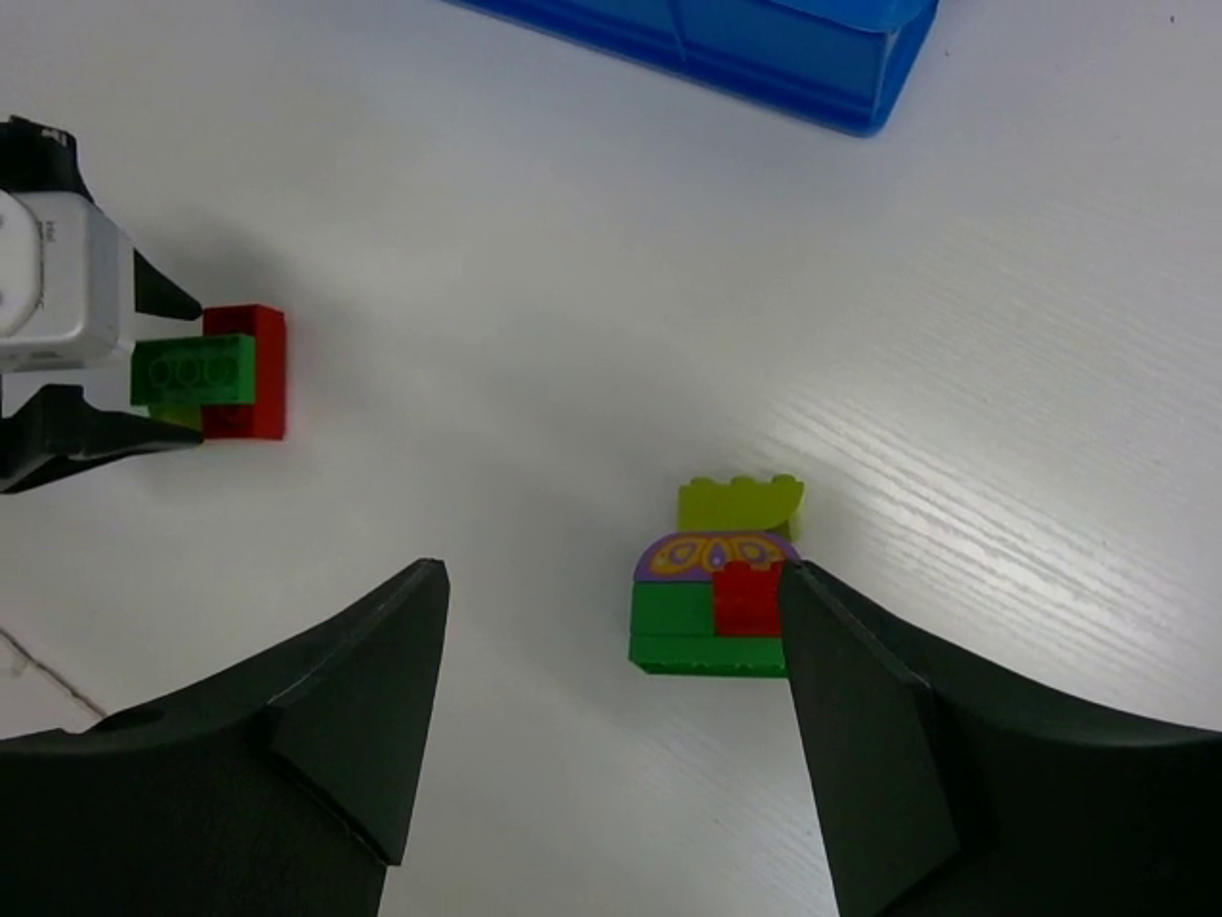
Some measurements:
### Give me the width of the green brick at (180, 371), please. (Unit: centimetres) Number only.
3.0

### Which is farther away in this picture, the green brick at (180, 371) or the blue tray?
green brick

